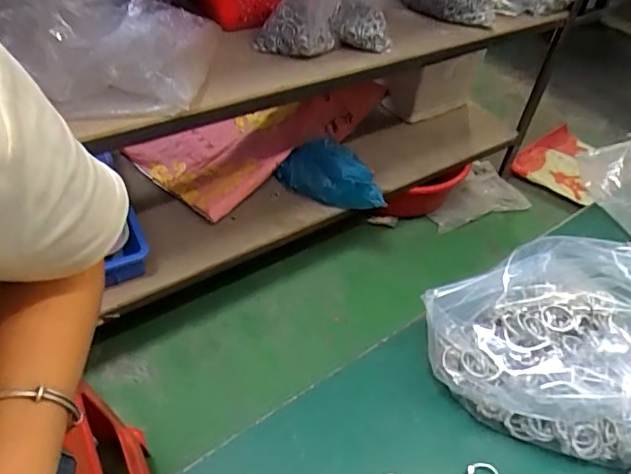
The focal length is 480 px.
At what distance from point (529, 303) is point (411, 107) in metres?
1.091

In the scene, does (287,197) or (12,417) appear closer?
(12,417)

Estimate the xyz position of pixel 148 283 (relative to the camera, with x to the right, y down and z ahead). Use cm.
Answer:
(-34.3, 9.6, 99.1)

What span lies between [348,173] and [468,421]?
0.836 metres

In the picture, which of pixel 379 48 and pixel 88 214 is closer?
pixel 88 214

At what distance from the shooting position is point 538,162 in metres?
1.650

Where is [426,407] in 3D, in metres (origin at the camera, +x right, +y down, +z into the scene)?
(0.076, 0.117, 0.331)

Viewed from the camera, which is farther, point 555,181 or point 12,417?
point 555,181

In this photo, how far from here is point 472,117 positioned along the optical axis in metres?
1.429

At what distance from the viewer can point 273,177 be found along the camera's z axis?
1252 mm

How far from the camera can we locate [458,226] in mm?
1446

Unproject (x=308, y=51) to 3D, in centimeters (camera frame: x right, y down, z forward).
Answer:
(-1.3, -34.0, 88.3)

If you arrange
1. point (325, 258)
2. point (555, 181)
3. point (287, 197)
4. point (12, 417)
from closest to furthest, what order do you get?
1. point (12, 417)
2. point (287, 197)
3. point (325, 258)
4. point (555, 181)

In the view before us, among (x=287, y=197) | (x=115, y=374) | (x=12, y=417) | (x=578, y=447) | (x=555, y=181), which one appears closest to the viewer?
(x=12, y=417)

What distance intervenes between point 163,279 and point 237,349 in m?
0.241

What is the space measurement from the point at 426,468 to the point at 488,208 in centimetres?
129.3

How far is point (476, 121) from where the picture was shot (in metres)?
1.439

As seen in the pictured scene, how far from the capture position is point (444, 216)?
57.14 inches

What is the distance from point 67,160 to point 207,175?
96.7cm

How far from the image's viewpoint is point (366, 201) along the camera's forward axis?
1.150 meters

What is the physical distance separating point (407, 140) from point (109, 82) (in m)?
0.821

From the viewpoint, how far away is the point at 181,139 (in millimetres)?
1289

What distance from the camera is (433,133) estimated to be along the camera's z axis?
1.402 m
